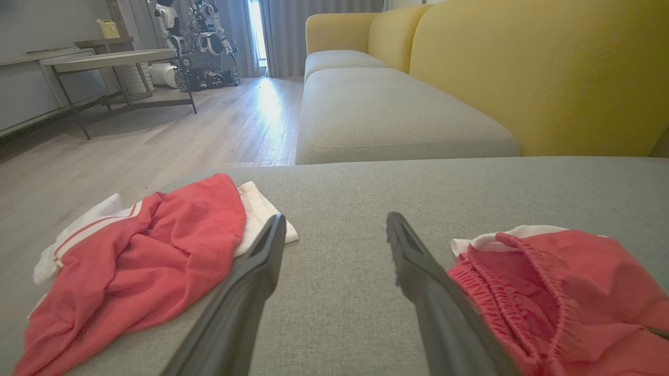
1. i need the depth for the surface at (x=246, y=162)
130.0 cm
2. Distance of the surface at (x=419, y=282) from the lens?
7.6 cm
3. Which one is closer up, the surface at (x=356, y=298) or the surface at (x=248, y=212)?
the surface at (x=356, y=298)
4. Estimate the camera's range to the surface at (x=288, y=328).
19.5 cm
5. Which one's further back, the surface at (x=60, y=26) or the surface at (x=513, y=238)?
the surface at (x=60, y=26)
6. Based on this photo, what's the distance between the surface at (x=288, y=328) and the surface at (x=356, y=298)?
5.9 cm
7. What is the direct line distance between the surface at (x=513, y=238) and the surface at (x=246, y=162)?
128.3 cm
